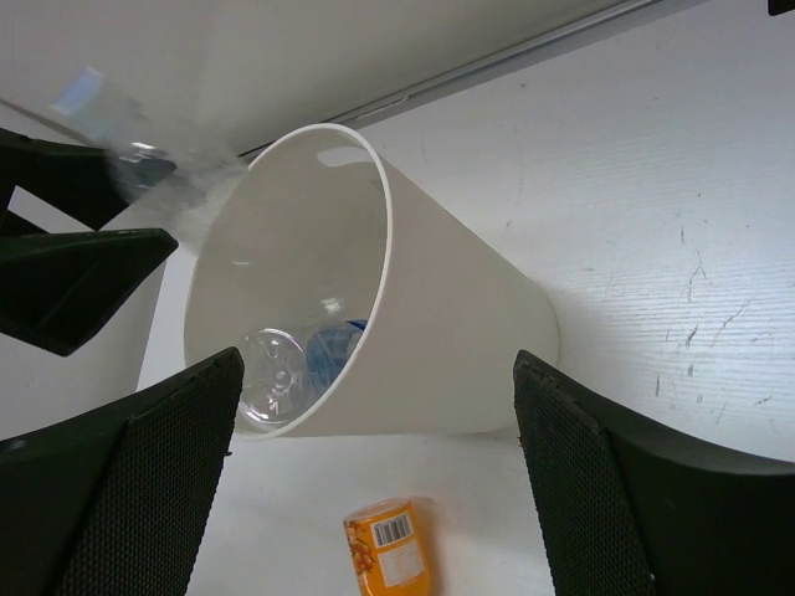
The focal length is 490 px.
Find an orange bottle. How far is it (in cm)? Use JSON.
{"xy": [385, 540], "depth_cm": 40.8}
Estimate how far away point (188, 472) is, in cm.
11.1
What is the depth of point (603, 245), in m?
0.414
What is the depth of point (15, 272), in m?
0.230
